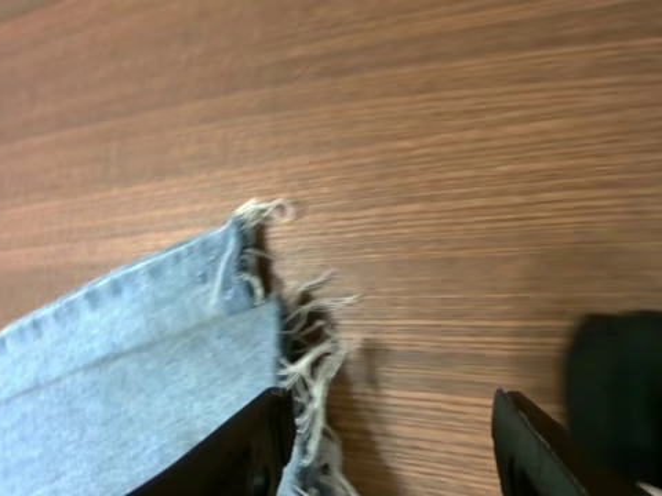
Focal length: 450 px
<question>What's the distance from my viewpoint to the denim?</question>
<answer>~213 millimeters</answer>
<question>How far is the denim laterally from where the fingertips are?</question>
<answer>left: 139 millimeters</answer>
